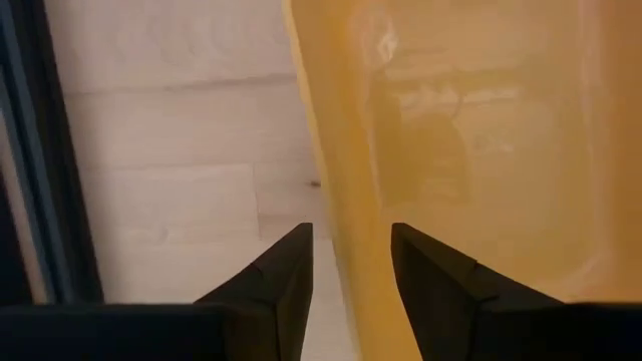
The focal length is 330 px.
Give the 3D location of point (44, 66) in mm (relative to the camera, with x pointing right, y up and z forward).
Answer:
(-153, 64, 176)

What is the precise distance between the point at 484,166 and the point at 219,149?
140 millimetres

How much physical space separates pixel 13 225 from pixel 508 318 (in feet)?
0.884

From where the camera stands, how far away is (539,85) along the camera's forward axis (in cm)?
15.2

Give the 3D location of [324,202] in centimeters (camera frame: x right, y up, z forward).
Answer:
(0.0, -1.0, 18.0)

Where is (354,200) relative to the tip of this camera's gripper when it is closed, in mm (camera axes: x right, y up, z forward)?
(6, 11, 55)

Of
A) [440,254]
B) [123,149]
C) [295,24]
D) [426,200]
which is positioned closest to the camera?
[440,254]

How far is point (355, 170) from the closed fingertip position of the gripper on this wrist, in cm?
6.1

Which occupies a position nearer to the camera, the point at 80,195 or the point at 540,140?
the point at 540,140

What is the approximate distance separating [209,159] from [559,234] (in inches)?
7.48

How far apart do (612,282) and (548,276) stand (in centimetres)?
3.1

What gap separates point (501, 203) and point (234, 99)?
0.490ft

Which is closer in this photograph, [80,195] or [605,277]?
[605,277]

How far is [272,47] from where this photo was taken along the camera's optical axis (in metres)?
0.167

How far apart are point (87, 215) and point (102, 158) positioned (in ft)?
0.127

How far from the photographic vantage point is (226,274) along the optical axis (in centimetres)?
19.7

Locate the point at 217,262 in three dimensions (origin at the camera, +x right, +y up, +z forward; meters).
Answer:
(-0.065, -0.047, 0.196)

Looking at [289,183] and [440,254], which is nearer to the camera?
[440,254]

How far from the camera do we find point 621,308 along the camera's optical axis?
3.5 cm

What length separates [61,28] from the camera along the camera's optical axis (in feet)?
0.590

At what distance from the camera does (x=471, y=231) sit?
169 mm

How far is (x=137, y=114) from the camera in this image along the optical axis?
18.4cm

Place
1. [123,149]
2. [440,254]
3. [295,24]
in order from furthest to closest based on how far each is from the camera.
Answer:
[123,149] → [295,24] → [440,254]

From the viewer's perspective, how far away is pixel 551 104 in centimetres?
15.3

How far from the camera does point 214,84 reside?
0.174 metres

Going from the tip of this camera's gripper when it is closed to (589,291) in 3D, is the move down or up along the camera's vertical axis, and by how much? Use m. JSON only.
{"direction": "down", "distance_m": 0.037}

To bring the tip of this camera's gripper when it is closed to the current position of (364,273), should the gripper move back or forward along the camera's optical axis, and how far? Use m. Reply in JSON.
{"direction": "forward", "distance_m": 0.059}
